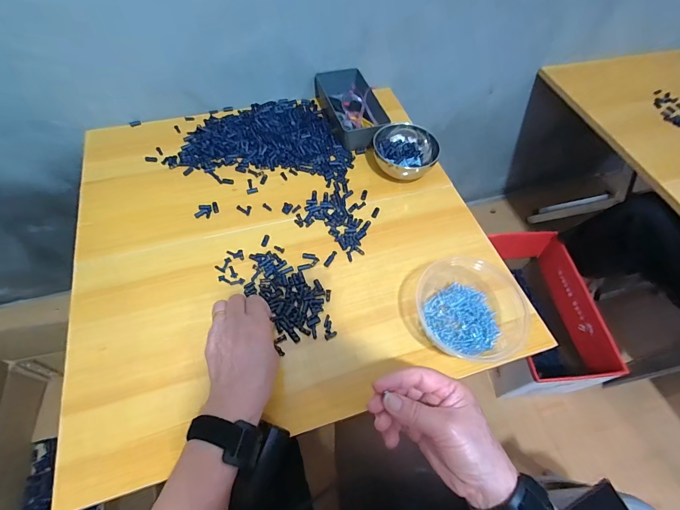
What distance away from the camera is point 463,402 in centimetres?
32.6

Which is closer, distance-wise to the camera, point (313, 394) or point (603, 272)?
point (313, 394)

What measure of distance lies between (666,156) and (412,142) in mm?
599

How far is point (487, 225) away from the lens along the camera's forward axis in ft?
4.02

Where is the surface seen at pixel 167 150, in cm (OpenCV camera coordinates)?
(-30.0, -18.2, 60.7)

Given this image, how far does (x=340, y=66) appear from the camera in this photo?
0.70m

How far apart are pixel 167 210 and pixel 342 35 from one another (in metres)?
0.46

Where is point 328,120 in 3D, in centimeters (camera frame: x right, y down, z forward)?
(-2.2, -25.6, 66.7)

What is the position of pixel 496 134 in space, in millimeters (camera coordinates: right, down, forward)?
(434, -334, 967)

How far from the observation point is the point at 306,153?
613 mm

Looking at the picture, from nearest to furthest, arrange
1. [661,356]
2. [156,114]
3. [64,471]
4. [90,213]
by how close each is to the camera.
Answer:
[64,471] < [90,213] < [156,114] < [661,356]

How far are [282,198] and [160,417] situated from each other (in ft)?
1.12

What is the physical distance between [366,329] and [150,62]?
1.884 feet

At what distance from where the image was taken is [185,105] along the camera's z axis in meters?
0.65

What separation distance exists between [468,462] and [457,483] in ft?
0.09

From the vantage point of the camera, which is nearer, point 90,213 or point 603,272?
point 90,213

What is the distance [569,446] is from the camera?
0.86 m

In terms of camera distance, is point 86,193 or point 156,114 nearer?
point 86,193

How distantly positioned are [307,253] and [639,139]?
0.84m

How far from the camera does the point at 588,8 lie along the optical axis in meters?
0.76

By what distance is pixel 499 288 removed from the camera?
49.7 centimetres

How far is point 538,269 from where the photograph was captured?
3.341 feet

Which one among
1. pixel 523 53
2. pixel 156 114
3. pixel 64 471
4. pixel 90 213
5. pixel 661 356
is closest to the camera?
pixel 64 471
